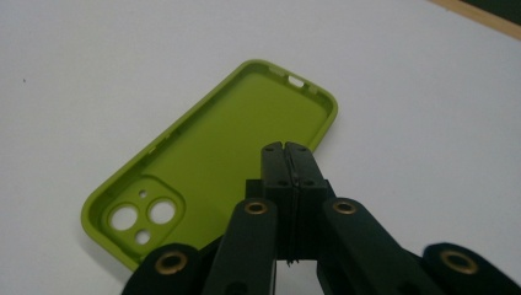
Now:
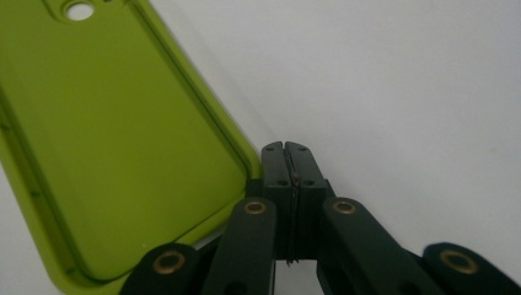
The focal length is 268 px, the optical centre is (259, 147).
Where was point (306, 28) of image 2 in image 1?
[242, 44]
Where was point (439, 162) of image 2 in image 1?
[340, 103]
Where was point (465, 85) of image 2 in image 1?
[348, 62]
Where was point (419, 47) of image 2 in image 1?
[316, 45]
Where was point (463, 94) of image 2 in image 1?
[348, 66]
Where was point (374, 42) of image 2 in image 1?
[287, 46]
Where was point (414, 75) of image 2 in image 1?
[316, 60]
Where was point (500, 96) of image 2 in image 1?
[370, 65]
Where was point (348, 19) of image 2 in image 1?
[268, 36]
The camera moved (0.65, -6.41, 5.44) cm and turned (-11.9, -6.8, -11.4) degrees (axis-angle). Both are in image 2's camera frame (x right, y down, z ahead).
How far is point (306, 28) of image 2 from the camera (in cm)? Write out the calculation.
Same point in image 1: (242, 44)
Lens distortion: small
Corrected for the turn = (242, 44) rotated by (11.9, 6.8, 11.4) degrees = (303, -25)
Disparity in y = -25 − 28 = -53 px
Pixels from centre = -25 − 147 = -172 px
Depth = (focal length × move down − pixels from centre × move ahead) ÷ disparity = (268 × (-6.41) − (-172) × 5.44) ÷ (-53) = (-1717.88 − (-935.68)) ÷ (-53) = -782.2 ÷ (-53) = 14.8 cm
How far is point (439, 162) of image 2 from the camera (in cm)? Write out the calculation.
Same point in image 1: (340, 103)
Lens distortion: small
Corrected for the turn = (340, 103) rotated by (11.9, 6.8, 11.4) degrees = (395, 62)
Disparity in y = 62 − 162 = -100 px
Pixels from centre = 62 − 147 = -85 px
Depth = (focal length × move down − pixels from centre × move ahead) ÷ disparity = (268 × (-6.41) − (-85) × 5.44) ÷ (-100) = (-1717.88 − (-462.4)) ÷ (-100) = -1255.48 ÷ (-100) = 12.6 cm
